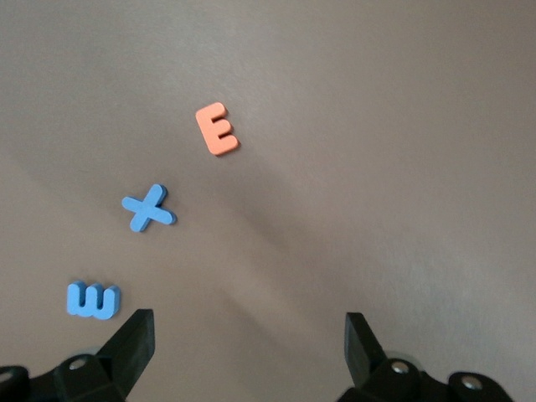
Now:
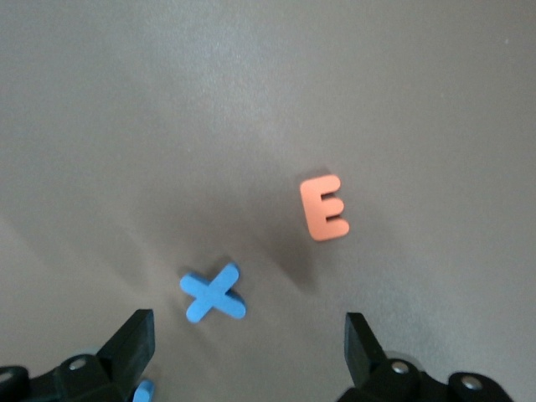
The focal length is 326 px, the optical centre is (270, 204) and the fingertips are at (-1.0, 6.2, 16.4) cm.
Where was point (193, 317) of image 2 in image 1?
[135, 228]
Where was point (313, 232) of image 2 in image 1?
[210, 147]
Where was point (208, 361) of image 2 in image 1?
[154, 263]
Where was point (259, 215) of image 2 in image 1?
[171, 142]
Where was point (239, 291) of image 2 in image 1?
[165, 202]
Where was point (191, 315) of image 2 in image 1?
[133, 226]
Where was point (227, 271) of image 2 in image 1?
[154, 189]
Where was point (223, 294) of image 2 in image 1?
[153, 206]
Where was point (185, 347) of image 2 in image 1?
[135, 253]
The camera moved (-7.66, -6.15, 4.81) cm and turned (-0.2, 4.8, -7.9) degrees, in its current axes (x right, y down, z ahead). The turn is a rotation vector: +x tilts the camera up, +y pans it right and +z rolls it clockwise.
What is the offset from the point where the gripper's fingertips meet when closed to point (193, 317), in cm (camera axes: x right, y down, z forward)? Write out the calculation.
In image 1: (135, 228)
Lens distortion: small
With the camera's turn undone = (135, 228) rotated by (0.2, -4.8, 7.9) degrees = (100, 206)
Shift in y = 206 - 317 = -111 px
Pixels from centre = 206 - 204 = 2 px
Depth = (focal length * move down - pixels from centre * move ahead) / shift = (326 * (-6.15) - 2 * 4.81) / (-111) = (-2004.9 - 9.62) / (-111) = -2014.52 / (-111) = 18.1 cm
Right of the camera = (x - centre x) * depth / focal length = (193 - 270) * 18.1 / 326 = -4.3 cm
Down from the camera = (y - centre y) * depth / focal length = (317 - 204) * 18.1 / 326 = 6.3 cm
Offset = (right, down, depth) - fingertips = (-4.3, 6.3, 18.1) - (-1.0, 6.2, 16.4) = (-3.3, 0.1, 1.7) cm
Between the fingers? no
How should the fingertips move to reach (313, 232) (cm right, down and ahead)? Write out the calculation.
In image 1: (210, 147)
Lens distortion: small
With the camera's turn undone = (210, 147) rotated by (0.2, -4.8, 7.9) degrees = (190, 135)
Shift in x = 190 - 313 = -123 px
Pixels from centre = 190 - 270 = -80 px
Depth = (focal length * move right - pixels from centre * move ahead) / shift = (326 * (-7.66) - (-80) * 4.81) / (-123) = (-2497.16 - (-384.8)) / (-123) = -2112.36 / (-123) = 17.2 cm
Right of the camera = (x - centre x) * depth / focal length = (313 - 270) * 17.2 / 326 = 2.3 cm
Down from the camera = (y - centre y) * depth / focal length = (232 - 204) * 17.2 / 326 = 1.5 cm
Offset = (right, down, depth) - fingertips = (2.3, 1.5, 17.2) - (-1.0, 6.2, 16.4) = (3.3, -4.7, 0.8) cm
Between the fingers? no
